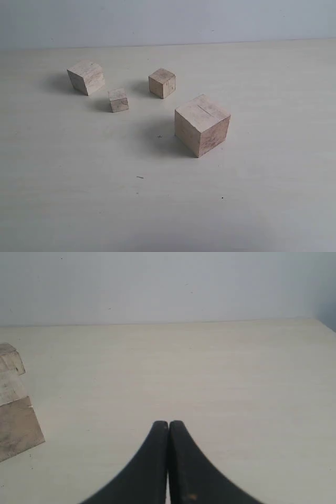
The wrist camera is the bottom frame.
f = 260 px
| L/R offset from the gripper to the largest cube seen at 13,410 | Left 175 mm. |
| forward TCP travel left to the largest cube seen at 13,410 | 166 mm. |
